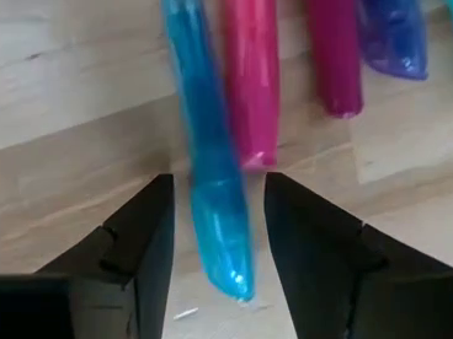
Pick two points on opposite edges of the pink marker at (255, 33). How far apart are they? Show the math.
True size: about 1.3 cm
Edges: (223, 35), (277, 33)
Apparent size = sqrt((277 - 223)^2 + (35 - 33)^2) = 54 px
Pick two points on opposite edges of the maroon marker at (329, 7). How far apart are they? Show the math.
True size: about 1.1 cm
Edges: (307, 10), (355, 4)
Apparent size = sqrt((355 - 307)^2 + (10 - 4)^2) = 48 px
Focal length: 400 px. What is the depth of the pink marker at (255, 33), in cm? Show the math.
Distance = focal length * true size / apparent size = 400 * 1.3 / 54 = 9.6 cm
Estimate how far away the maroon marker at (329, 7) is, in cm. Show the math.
Distance = focal length * true size / apparent size = 400 * 1.1 / 48 = 9.2 cm
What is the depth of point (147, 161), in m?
0.11
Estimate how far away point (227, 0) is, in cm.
10.0
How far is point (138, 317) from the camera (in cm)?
6.2
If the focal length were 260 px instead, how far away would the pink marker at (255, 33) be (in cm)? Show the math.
Distance = focal length * true size / apparent size = 260 * 1.3 / 54 = 6.3 cm
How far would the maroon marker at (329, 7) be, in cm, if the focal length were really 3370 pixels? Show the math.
Distance = focal length * true size / apparent size = 3370 * 1.1 / 48 = 77.2 cm
